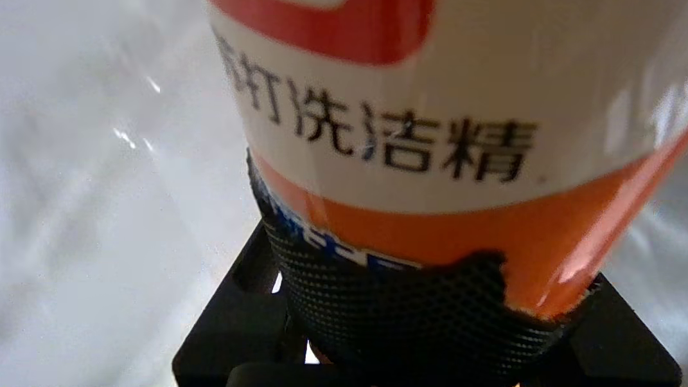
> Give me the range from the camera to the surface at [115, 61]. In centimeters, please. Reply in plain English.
Along the camera's viewing axis, the surface at [115, 61] is 37.3 centimeters out.
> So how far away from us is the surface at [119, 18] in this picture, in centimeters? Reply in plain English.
The range from the camera to the surface at [119, 18] is 35.9 centimeters.
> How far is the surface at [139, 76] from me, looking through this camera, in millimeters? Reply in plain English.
Along the camera's viewing axis, the surface at [139, 76] is 388 millimeters out.
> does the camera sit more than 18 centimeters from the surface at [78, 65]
yes
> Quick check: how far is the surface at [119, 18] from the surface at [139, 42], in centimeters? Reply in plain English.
The actual distance between the surface at [119, 18] and the surface at [139, 42] is close to 2.6 centimeters.
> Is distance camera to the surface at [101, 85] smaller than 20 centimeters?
no
